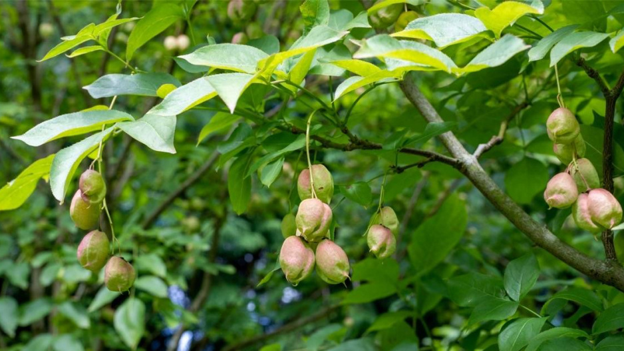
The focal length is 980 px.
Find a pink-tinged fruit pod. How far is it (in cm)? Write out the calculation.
Position in the image: (296, 260)
Opposite edges: (293, 236), (298, 283)
Size in pixels = √((298 − 293)² + (283 − 236)²) = 47 px
Physical size ≈ 2.9 cm
Depth = focal length × physical size ÷ size in pixels = 980 × 2.9 ÷ 47 = 60.5 cm
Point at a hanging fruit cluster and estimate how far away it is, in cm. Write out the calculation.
Position in the image: (579, 178)
Opposite edges: (553, 111), (599, 231)
Size in pixels = √((599 − 553)² + (231 − 111)²) = 129 px
Physical size ≈ 8.0 cm
Depth = focal length × physical size ÷ size in pixels = 980 × 8.0 ÷ 129 = 60.8 cm
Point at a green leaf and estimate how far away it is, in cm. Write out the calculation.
Position in the image: (71, 125)
Opposite edges: (11, 137), (131, 116)
Size in pixels = √((131 − 11)² + (137 − 116)²) = 122 px
Physical size ≈ 7.7 cm
Depth = focal length × physical size ÷ size in pixels = 980 × 7.7 ÷ 122 = 61.9 cm
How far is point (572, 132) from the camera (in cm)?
60.6
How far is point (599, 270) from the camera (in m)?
0.67
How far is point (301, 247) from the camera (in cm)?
61.1
